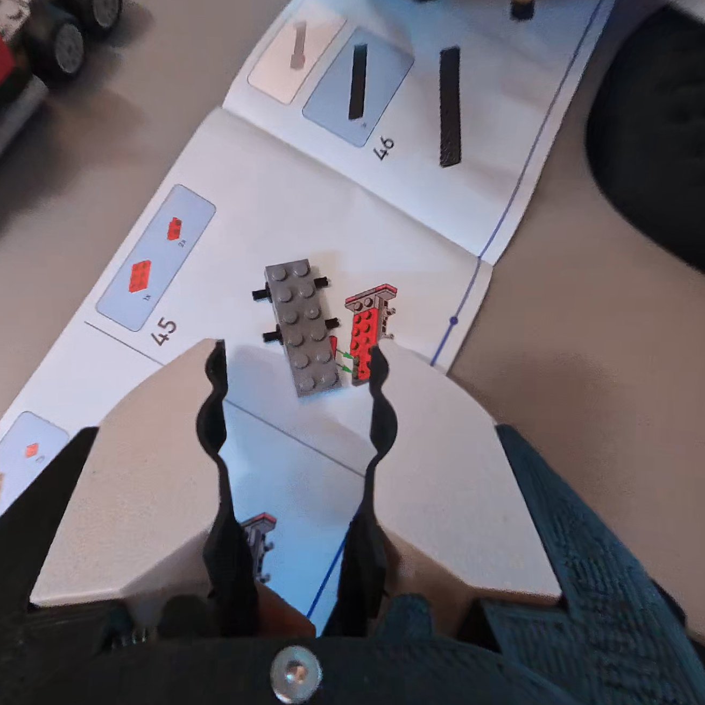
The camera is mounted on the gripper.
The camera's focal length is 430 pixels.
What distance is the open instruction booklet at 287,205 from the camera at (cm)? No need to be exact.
17

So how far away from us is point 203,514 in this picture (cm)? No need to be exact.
7

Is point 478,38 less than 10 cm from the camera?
no

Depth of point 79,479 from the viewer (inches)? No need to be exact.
3

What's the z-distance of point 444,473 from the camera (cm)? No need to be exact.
8

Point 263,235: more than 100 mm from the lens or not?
yes

